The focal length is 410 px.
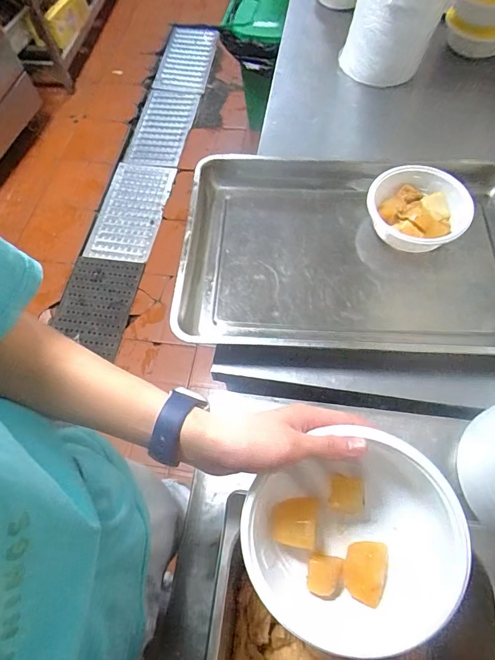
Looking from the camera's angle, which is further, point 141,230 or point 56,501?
point 141,230

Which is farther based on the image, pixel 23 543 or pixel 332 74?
pixel 332 74

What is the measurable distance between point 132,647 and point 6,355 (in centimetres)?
28.2

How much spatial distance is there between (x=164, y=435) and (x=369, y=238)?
56.1 centimetres

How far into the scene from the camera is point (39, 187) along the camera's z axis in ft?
6.723

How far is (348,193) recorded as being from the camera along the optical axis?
77.2 centimetres

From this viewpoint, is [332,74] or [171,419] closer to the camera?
[171,419]

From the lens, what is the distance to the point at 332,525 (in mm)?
366

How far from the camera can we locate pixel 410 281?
700 mm

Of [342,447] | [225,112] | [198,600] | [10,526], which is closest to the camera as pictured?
[10,526]

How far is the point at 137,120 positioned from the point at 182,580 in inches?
92.64

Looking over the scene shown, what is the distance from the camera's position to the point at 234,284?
0.684 m

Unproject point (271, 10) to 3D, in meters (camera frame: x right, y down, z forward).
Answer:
(0.101, -1.327, 1.684)

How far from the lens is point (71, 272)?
1734 millimetres

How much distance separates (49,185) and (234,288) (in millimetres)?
1813

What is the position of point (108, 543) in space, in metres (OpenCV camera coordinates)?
(-0.117, 0.180, 0.342)

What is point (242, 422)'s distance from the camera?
0.319 metres

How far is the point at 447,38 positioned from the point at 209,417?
3.497 feet

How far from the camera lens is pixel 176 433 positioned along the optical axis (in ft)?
1.029

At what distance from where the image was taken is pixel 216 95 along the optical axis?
240.5 centimetres

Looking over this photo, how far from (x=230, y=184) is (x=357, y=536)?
63.9cm

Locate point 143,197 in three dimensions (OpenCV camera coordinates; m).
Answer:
(-0.511, -0.650, 1.991)

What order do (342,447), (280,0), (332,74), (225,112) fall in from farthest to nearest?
(225,112), (280,0), (332,74), (342,447)
